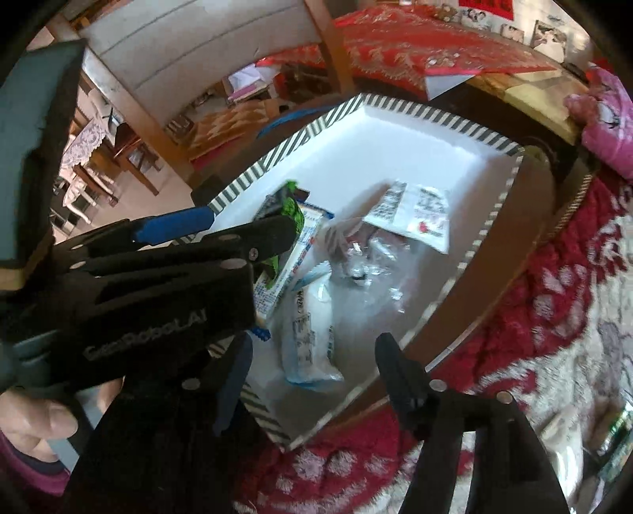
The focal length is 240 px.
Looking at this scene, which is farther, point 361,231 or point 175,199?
point 175,199

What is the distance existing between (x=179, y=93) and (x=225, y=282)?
0.35m

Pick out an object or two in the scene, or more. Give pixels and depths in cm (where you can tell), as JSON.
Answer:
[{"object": "pale blue packet", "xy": [308, 336], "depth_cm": 14.6}, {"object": "clear plastic bag", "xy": [367, 265]}, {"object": "white packet", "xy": [415, 214], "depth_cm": 16.2}]

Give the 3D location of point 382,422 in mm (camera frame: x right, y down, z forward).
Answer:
(53, 114, 154)

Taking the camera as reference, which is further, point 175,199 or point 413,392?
point 175,199

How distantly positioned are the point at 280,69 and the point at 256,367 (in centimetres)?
156.4

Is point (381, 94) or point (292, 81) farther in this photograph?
point (292, 81)

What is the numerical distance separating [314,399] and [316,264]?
107mm

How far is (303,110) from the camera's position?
0.35 m

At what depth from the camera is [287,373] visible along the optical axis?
0.15m

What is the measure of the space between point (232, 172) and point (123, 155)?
1303 millimetres

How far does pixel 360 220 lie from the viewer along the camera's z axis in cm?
17.6

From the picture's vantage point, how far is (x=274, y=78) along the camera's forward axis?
1.16m

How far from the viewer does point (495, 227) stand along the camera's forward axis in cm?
17.0

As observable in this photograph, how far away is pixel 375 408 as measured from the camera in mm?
147

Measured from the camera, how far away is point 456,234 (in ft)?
0.57

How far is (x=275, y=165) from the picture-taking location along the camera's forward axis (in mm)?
260

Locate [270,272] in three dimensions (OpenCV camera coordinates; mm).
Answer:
(-32, 0, 187)
